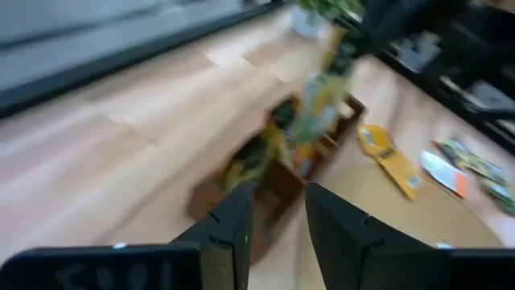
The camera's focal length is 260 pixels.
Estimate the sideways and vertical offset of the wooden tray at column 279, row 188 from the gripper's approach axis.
1.0 centimeters to the right and 7.8 centimeters down

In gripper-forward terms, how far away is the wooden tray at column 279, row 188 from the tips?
14.5 centimeters

